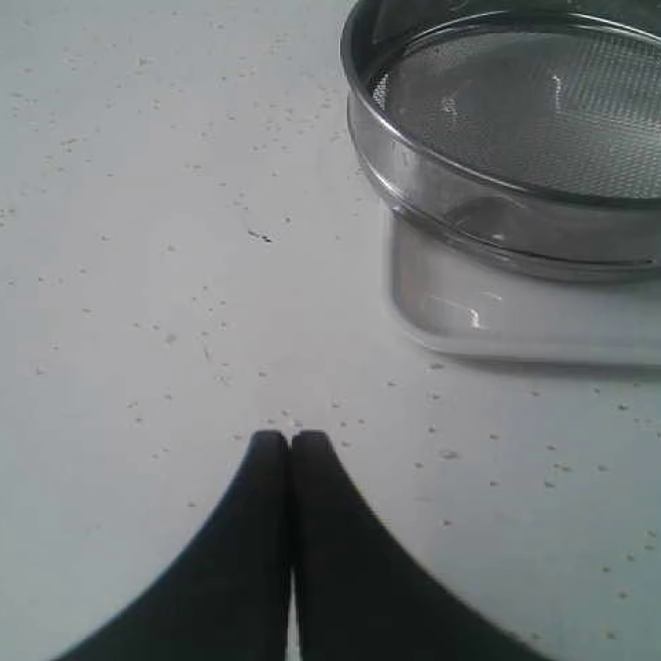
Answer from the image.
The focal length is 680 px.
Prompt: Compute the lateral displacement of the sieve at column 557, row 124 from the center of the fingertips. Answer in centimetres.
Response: right 13.4

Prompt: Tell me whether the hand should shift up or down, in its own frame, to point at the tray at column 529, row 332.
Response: down

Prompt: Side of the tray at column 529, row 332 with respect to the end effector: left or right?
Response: right

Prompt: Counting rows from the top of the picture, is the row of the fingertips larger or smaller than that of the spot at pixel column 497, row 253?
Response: larger

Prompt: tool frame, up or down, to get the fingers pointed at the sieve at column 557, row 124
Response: up

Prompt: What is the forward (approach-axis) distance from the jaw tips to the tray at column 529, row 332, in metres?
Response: 0.149

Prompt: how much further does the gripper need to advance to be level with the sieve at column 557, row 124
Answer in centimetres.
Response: 24.1

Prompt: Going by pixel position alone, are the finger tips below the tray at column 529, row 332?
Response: yes

